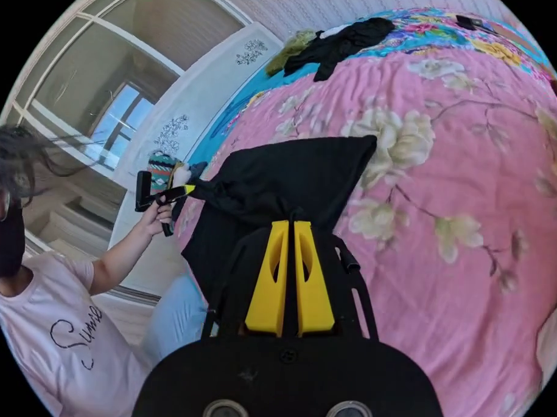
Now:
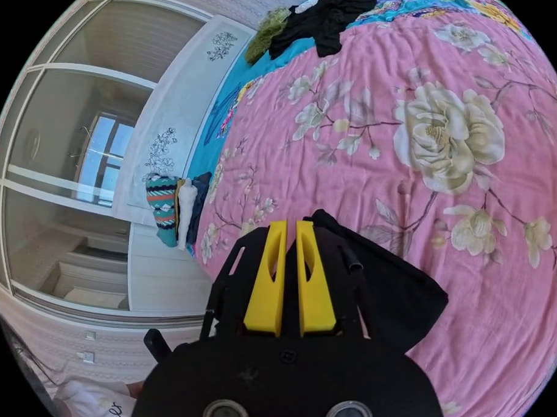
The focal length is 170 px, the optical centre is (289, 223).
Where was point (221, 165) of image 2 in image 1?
[216, 158]
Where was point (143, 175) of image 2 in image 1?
[150, 151]
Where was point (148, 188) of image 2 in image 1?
[150, 161]
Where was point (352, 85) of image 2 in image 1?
[322, 107]
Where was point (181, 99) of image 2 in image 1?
[201, 92]
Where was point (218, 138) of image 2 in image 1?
[222, 135]
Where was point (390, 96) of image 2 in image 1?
[343, 117]
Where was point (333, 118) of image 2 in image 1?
[300, 131]
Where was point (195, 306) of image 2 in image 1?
[161, 286]
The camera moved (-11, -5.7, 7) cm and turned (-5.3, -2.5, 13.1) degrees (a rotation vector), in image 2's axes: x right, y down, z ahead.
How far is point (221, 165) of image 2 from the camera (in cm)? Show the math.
In image 1: (216, 158)
Lens distortion: too large to triangulate
Depth: about 72.2 cm
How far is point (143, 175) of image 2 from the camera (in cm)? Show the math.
In image 1: (150, 151)
Lens distortion: too large to triangulate
Depth: about 93.8 cm
